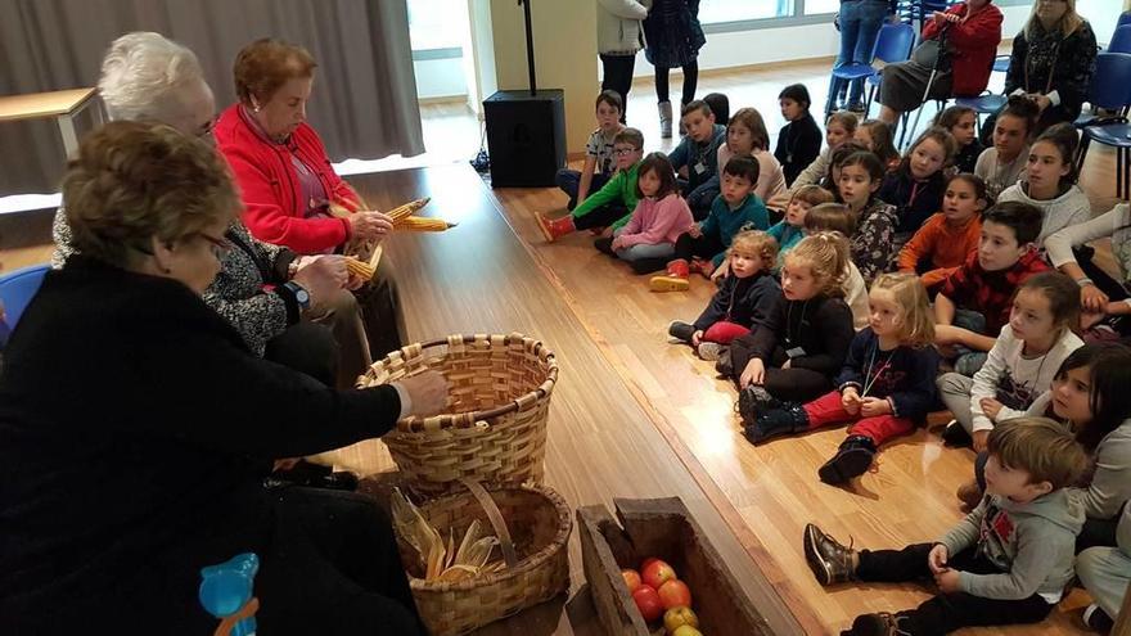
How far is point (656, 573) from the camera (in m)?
1.71
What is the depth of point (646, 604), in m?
1.67
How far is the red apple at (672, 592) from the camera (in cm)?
167.4
